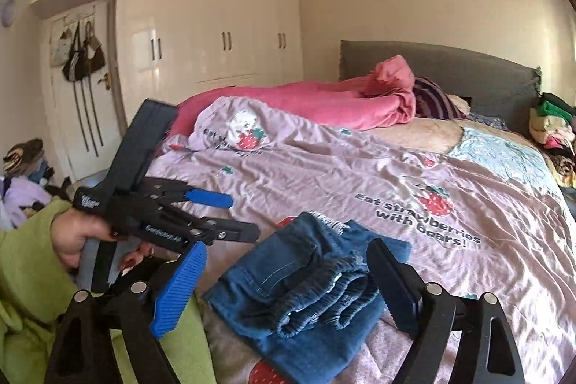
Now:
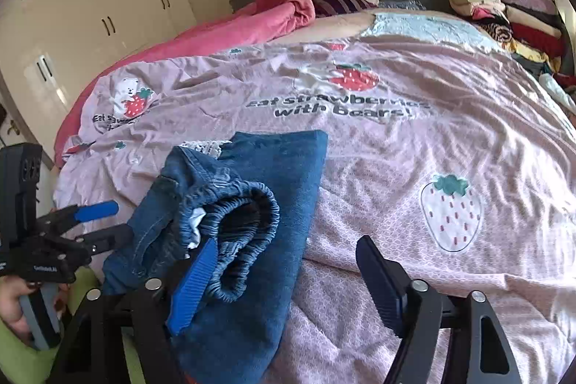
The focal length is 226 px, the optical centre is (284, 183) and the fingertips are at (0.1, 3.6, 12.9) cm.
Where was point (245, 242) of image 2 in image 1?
[356, 298]
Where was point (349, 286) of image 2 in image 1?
[399, 340]
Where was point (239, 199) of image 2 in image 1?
[362, 274]
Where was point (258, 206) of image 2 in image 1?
[368, 280]
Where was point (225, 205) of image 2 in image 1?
[355, 275]
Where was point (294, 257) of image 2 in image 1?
[376, 315]
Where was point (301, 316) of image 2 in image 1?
[367, 350]
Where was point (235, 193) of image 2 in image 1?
[364, 270]
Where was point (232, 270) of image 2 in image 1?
[344, 311]
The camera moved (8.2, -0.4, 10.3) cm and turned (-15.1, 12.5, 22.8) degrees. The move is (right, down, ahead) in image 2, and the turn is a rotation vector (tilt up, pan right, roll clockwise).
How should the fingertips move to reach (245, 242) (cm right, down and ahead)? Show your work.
Match in image 1: (356, 298)
Lens distortion: too large to triangulate
Estimated depth ≈ 13.7 cm
Right of the camera = (x - centre x) × depth / focal length = (245 - 284) × 13.7 / 226 = -2.4 cm
Down from the camera = (y - centre y) × depth / focal length = (242 - 183) × 13.7 / 226 = 3.6 cm
From the fingertips = (right, down, depth) - fingertips = (-2.4, 3.6, 13.7) - (0.1, 3.6, 12.9) = (-2.5, 0.0, 0.8) cm
If I closed now, would that point be between the fingertips? maybe
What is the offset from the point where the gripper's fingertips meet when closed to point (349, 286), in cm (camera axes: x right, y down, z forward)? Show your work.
Match in image 1: (399, 340)
Lens distortion: too large to triangulate
Estimated depth ≈ 13.1 cm
Right of the camera ≈ 4.2 cm
Down from the camera ≈ 6.7 cm
From the fingertips = (right, down, depth) - fingertips = (4.2, 6.7, 13.1) - (0.1, 3.6, 12.9) = (4.1, 3.1, 0.2) cm
If I closed now, would that point be between the fingertips? no
